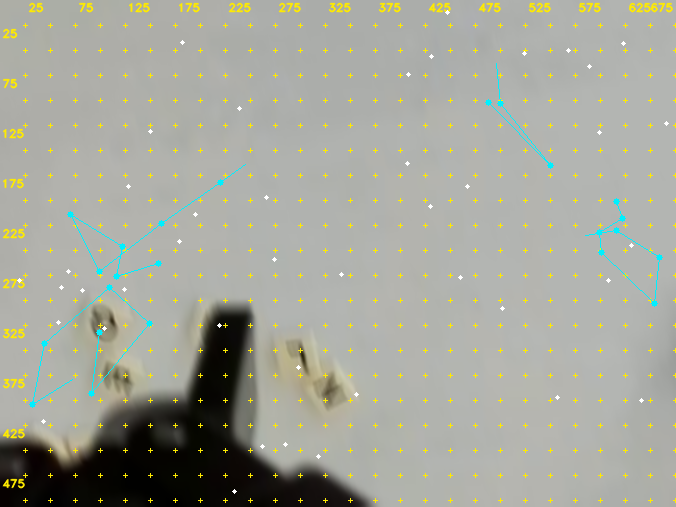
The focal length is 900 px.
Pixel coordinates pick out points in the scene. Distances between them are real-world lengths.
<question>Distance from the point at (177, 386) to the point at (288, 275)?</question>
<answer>approx. 0.074 m</answer>
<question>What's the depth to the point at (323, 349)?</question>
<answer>approx. 0.407 m</answer>
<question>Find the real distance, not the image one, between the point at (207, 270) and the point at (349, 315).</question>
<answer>approx. 0.065 m</answer>
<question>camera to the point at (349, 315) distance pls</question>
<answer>approx. 0.402 m</answer>
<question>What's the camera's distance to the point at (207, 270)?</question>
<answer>approx. 0.395 m</answer>
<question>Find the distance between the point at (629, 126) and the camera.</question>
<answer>approx. 0.373 m</answer>
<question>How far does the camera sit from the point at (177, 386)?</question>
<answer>approx. 0.413 m</answer>
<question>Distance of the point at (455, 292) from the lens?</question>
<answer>approx. 0.398 m</answer>
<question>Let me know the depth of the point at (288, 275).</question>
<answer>approx. 0.396 m</answer>
